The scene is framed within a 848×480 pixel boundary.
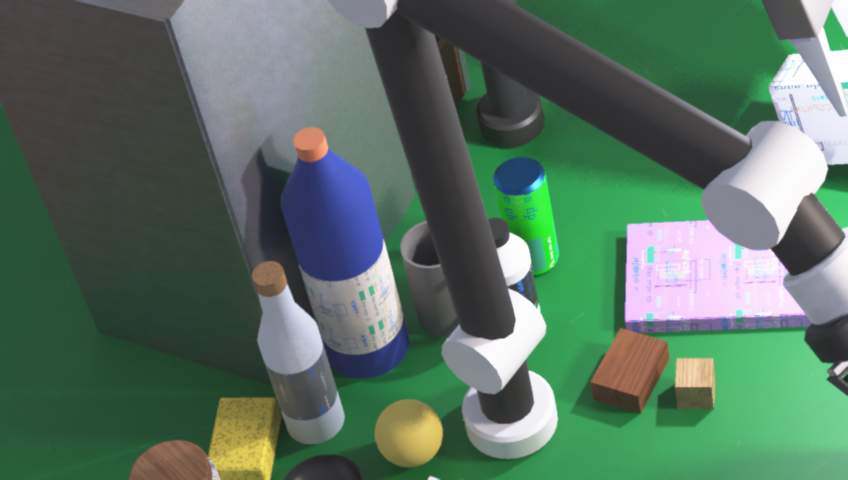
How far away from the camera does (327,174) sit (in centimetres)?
209.9

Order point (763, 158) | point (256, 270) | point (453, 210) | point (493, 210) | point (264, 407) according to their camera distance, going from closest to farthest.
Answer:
point (763, 158)
point (453, 210)
point (256, 270)
point (264, 407)
point (493, 210)

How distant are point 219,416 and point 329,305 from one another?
161mm

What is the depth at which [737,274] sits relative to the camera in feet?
7.458

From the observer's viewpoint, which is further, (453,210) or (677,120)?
(453,210)

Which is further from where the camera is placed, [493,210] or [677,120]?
[493,210]

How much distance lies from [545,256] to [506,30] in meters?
0.600

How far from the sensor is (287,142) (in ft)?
7.061

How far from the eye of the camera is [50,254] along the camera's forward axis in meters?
2.477

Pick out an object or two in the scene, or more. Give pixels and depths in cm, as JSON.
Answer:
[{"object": "block", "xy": [630, 370], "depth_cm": 220.1}, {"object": "bottle", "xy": [343, 260], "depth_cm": 215.1}]

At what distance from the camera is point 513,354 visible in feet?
6.856

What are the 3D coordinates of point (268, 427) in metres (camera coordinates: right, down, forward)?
(-0.155, 0.187, 2.214)

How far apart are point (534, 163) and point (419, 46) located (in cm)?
45.7

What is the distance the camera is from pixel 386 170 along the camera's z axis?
7.761 feet

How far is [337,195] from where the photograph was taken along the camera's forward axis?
2.108m

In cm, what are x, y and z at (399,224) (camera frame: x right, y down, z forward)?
(-2.7, -1.7, 242.2)

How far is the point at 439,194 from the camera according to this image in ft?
6.380

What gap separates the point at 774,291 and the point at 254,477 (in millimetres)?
557
